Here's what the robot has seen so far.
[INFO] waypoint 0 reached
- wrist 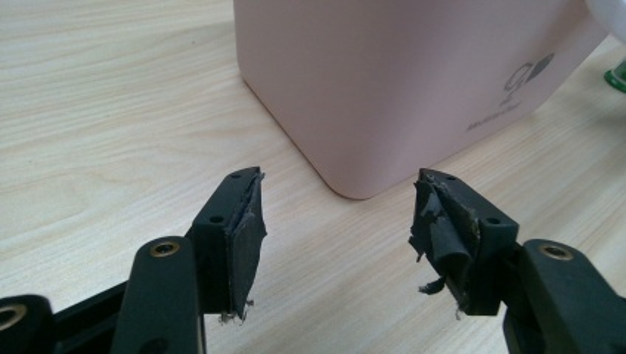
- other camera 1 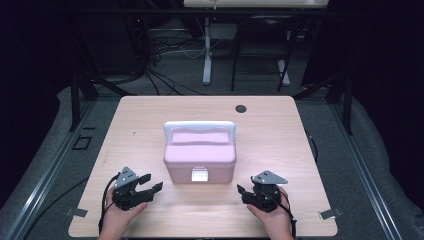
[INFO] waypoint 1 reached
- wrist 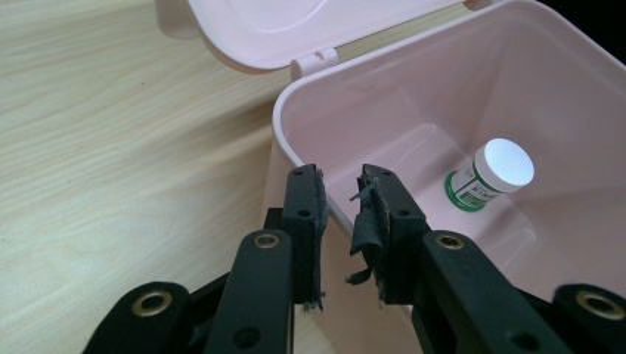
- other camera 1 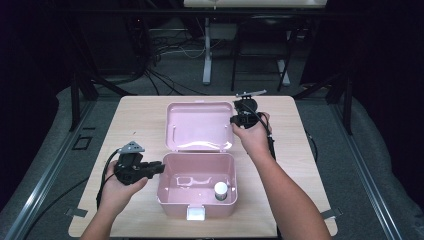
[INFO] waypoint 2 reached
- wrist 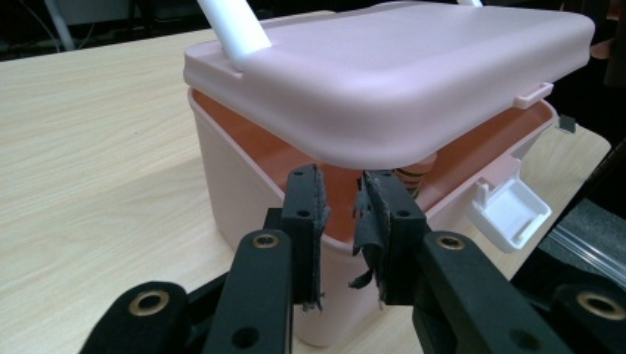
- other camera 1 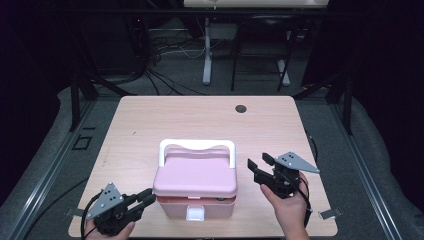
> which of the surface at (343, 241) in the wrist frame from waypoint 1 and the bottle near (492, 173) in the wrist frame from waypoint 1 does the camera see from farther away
the bottle near (492, 173) in the wrist frame from waypoint 1
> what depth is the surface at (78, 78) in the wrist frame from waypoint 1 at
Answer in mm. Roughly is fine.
253 millimeters
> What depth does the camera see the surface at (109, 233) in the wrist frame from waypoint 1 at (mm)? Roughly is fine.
205 millimeters
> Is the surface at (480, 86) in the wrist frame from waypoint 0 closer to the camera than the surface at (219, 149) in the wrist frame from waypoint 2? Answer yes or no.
yes
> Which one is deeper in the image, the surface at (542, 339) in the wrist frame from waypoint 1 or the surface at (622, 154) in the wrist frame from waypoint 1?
the surface at (622, 154) in the wrist frame from waypoint 1
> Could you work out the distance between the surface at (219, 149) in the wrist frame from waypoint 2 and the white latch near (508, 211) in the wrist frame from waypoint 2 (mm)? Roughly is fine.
166 millimeters
